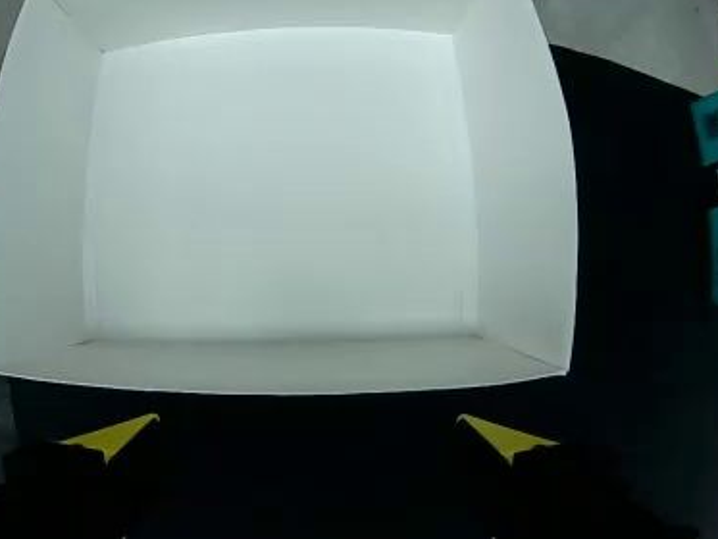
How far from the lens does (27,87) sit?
210 millimetres

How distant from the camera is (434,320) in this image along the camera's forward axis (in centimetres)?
35.7

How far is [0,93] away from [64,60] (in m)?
0.10

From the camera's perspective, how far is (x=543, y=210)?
25.1 cm

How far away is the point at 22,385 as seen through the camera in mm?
307

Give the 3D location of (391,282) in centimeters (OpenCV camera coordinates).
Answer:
(2.8, 1.1, 35.3)

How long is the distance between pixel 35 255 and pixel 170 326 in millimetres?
135

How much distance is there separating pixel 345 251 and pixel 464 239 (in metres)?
0.11

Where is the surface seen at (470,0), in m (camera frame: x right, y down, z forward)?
(0.107, -0.238, 0.298)

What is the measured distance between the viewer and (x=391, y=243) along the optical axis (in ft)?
1.16

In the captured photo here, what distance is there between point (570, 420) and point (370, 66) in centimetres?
41.5

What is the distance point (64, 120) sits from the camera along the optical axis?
270mm

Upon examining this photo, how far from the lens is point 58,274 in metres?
0.28

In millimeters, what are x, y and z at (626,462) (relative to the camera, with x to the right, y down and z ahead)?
(348, 240, 391)

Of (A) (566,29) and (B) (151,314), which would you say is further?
(A) (566,29)

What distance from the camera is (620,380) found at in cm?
38.6

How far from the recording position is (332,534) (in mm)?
345

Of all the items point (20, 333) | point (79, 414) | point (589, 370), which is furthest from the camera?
point (589, 370)

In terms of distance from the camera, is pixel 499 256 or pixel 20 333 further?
pixel 499 256

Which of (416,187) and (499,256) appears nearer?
(499,256)

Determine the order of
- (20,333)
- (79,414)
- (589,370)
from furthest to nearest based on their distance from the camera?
(589,370), (79,414), (20,333)

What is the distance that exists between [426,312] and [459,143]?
159 millimetres

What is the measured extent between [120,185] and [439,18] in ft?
1.12
